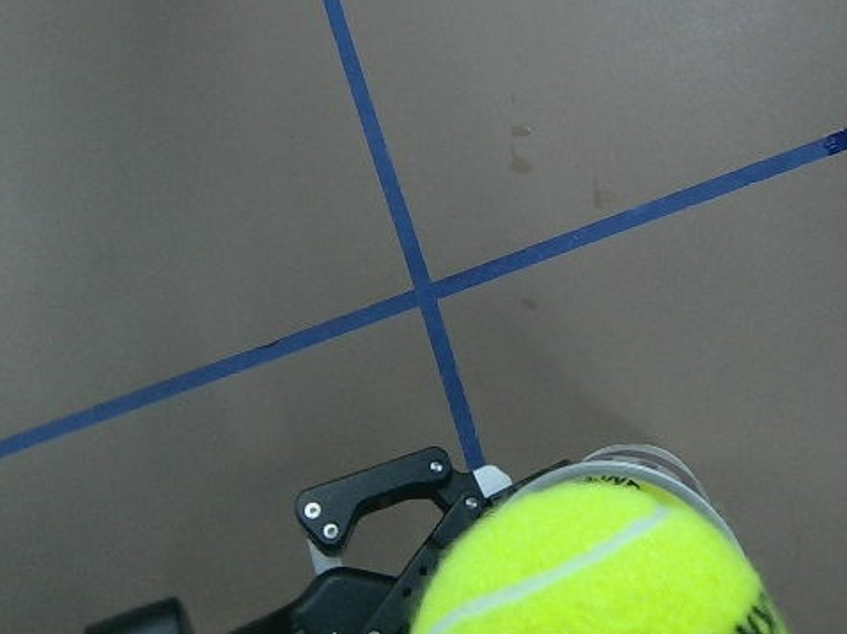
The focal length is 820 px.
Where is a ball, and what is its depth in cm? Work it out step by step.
Position in the image: (585, 578)
Edges: (433, 578), (759, 578)
Span in pixels = 759 − 433 = 326 px
Physical span ≈ 5.9 cm
Distance from the camera = focal length × physical span / span in pixels = 820 × 5.9 / 326 = 14.8 cm
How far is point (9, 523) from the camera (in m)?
0.47
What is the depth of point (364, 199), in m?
0.47
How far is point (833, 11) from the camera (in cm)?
44.0
